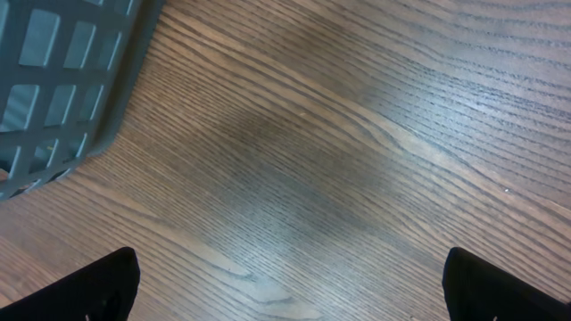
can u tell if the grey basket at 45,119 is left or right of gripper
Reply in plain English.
To grasp the grey basket at 45,119, the jaws have to slide left.
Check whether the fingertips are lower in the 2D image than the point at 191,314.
Nope.
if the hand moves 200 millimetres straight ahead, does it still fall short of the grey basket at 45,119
Nope
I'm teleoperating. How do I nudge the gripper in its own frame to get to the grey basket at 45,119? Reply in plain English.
The TCP reaches the grey basket at 45,119 after a tool-frame translation of 137 millimetres left, 22 millimetres up and 85 millimetres forward.
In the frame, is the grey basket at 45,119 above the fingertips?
Yep.
